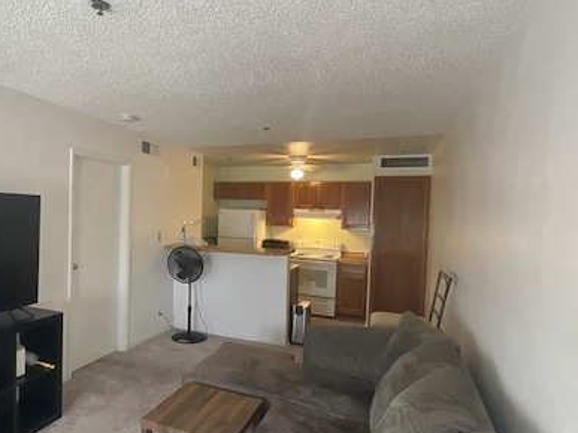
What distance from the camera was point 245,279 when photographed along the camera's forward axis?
4.75 metres

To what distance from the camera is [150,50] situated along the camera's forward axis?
2.01 meters

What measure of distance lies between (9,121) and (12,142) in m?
0.14

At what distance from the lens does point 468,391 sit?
1.65 meters

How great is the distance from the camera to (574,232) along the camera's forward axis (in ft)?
4.09

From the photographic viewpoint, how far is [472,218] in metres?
2.74

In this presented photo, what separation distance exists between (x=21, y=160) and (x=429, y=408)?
9.46 ft

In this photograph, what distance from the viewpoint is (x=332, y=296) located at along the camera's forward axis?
6.05 meters

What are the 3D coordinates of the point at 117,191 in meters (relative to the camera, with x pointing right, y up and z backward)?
(-1.77, 0.25, -3.92)

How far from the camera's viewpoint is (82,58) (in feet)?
6.83

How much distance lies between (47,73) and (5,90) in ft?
1.68

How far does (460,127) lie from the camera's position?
3.43 meters

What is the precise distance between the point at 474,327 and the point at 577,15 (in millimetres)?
1726

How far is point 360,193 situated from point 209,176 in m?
2.52

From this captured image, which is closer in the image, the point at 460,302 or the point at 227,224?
the point at 460,302

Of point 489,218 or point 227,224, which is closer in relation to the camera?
point 489,218

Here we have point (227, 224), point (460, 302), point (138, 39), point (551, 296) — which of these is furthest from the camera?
point (227, 224)

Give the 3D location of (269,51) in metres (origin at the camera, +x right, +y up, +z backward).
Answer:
(-0.12, 0.84, -2.11)

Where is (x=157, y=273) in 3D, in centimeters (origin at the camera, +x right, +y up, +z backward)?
(-156, -68, -455)

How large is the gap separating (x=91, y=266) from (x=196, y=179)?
6.79 ft

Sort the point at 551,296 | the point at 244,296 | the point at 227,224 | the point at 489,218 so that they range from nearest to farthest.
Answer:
the point at 551,296 → the point at 489,218 → the point at 244,296 → the point at 227,224

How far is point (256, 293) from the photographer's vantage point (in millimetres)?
4716

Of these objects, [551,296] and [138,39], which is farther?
[138,39]
